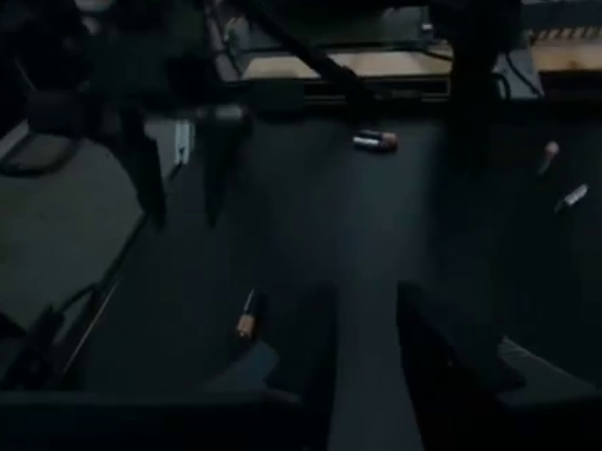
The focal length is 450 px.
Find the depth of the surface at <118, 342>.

415 millimeters.

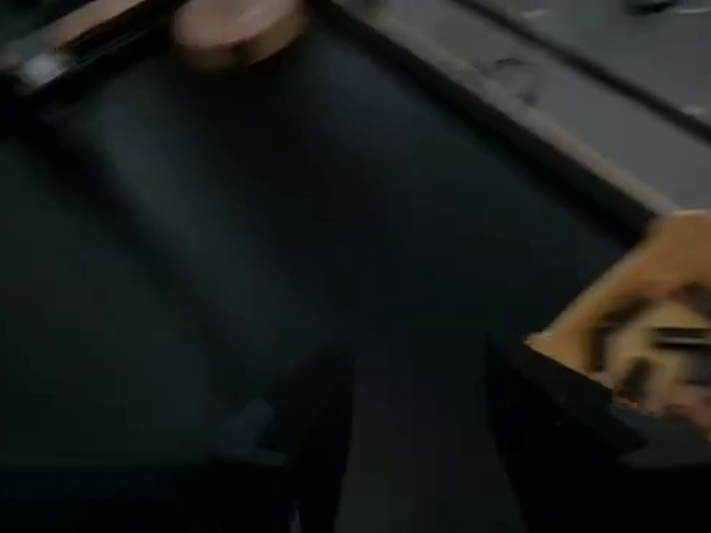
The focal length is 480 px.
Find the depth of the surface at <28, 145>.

542 millimeters.

